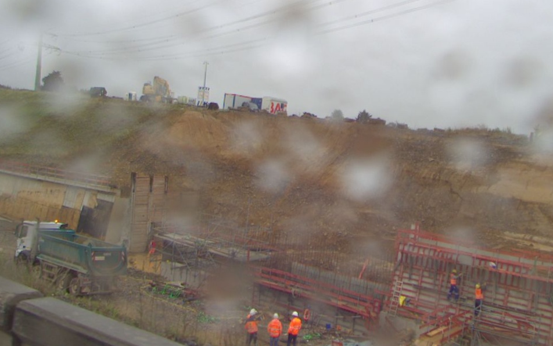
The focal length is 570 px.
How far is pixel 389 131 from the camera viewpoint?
6798 centimetres

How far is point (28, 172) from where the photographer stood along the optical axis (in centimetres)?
6581

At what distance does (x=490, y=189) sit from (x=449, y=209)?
4.62 metres

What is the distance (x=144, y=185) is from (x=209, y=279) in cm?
1735

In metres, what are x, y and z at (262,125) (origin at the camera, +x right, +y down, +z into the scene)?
(-1.77, -5.90, 74.55)

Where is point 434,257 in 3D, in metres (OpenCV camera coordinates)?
(9.39, 4.80, 33.53)

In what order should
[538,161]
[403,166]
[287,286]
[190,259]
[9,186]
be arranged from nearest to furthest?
[287,286], [190,259], [538,161], [403,166], [9,186]

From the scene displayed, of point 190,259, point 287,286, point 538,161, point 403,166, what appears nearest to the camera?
point 287,286

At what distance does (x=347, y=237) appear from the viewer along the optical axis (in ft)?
172

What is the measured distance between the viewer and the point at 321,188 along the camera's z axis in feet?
199

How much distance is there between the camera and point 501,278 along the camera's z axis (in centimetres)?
3205

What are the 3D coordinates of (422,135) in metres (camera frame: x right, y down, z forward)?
(17.33, -4.32, 67.41)

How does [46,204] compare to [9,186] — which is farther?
[9,186]

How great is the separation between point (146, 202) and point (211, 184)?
865 cm

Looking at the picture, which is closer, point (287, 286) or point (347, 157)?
point (287, 286)

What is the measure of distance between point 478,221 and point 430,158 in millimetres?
11265

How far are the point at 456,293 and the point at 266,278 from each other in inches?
524

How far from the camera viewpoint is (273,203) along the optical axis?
61.4m

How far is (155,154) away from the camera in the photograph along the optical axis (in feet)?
207

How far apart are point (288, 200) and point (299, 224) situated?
14.8 ft

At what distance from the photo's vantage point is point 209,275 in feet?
143

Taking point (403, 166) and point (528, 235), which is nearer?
point (528, 235)

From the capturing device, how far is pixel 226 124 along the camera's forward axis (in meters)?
73.4
